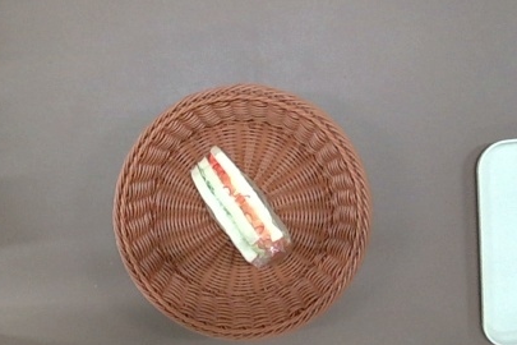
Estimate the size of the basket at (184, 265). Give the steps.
Actual size ~ 29.3 cm
Edges: (152, 303), (333, 121)
Size in the image = sqrt((333 - 152)**2 + (303 - 121)**2) = 257 px
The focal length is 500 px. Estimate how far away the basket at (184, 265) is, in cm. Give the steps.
Distance from the camera = focal length * actual size / size in the image = 500 * 29.3 / 257 = 57.0 cm
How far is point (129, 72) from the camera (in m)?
0.595
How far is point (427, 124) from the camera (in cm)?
60.2
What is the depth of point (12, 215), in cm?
62.3
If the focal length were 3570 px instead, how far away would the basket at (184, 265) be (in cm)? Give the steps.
Distance from the camera = focal length * actual size / size in the image = 3570 * 29.3 / 257 = 407.0 cm
